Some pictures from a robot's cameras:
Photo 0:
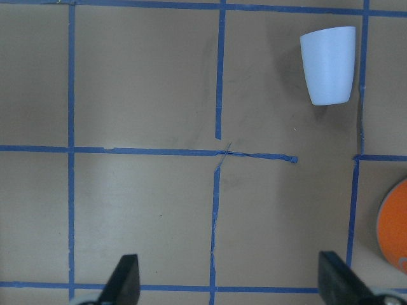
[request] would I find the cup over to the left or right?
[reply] right
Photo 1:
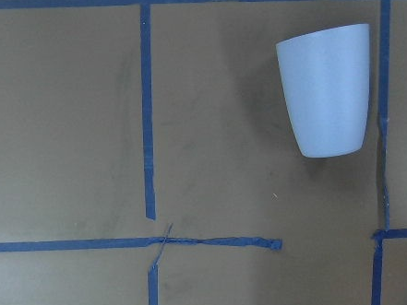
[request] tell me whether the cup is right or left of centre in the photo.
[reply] right
